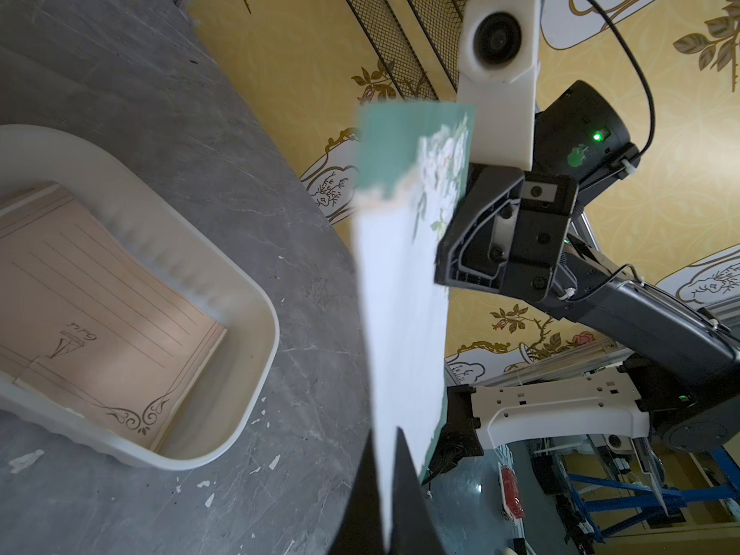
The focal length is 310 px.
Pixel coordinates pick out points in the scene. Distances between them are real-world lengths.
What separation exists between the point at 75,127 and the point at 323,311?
0.346 meters

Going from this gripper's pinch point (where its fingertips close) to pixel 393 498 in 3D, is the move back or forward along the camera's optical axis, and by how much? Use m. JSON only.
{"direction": "back", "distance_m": 0.029}

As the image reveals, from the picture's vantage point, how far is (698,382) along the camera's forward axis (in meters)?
0.302

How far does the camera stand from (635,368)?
0.364 meters

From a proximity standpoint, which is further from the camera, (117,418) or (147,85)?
(147,85)

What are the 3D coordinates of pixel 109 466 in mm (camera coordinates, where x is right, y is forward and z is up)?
(-189, 235, -128)

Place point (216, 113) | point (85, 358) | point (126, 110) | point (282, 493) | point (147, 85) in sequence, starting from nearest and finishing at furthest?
point (85, 358) → point (282, 493) → point (126, 110) → point (147, 85) → point (216, 113)

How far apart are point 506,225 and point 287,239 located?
0.400 metres

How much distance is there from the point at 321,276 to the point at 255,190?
16.5 cm

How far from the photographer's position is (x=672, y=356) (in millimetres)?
284

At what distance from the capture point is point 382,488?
0.069 m

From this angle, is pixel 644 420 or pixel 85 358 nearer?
pixel 85 358

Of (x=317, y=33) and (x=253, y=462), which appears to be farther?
(x=317, y=33)

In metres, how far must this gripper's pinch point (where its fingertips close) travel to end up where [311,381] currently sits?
0.348

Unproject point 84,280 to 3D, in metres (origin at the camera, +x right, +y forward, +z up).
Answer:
(-0.232, 0.260, -0.002)

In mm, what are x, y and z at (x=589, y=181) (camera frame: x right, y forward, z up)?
(143, 195, 59)

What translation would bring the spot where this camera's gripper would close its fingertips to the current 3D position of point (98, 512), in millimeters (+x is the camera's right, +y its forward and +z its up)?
(-188, 125, -102)

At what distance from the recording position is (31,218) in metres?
0.246

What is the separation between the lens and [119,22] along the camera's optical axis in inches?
15.91

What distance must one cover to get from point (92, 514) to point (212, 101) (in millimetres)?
490

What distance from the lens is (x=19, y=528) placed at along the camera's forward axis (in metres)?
0.195

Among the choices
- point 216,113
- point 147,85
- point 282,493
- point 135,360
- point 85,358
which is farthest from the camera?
point 216,113

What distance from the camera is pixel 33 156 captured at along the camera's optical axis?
252mm

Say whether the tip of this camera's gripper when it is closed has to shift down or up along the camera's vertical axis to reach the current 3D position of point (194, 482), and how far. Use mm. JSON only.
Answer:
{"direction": "down", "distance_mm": 114}

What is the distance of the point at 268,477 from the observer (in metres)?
0.325

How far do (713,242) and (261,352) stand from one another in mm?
791

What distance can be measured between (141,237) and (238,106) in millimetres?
340
